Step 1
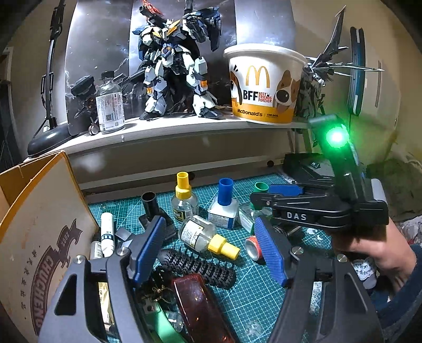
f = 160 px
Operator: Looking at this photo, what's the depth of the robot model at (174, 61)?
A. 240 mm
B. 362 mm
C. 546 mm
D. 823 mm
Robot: A. 240 mm
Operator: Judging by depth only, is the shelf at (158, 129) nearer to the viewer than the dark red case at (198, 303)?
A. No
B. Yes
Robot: A. No
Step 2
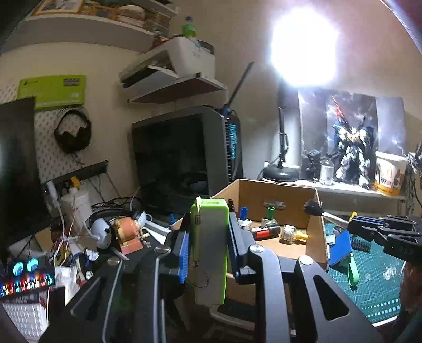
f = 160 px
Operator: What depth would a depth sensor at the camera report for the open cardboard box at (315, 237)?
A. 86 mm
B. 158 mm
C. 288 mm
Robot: C. 288 mm
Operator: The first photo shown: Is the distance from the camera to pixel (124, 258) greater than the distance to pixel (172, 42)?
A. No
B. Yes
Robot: A. No
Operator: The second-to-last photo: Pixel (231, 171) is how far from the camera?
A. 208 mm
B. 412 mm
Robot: B. 412 mm
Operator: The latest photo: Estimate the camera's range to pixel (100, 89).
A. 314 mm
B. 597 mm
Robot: B. 597 mm
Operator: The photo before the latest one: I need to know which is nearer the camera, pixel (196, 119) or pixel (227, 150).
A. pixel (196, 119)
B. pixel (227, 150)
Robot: A. pixel (196, 119)
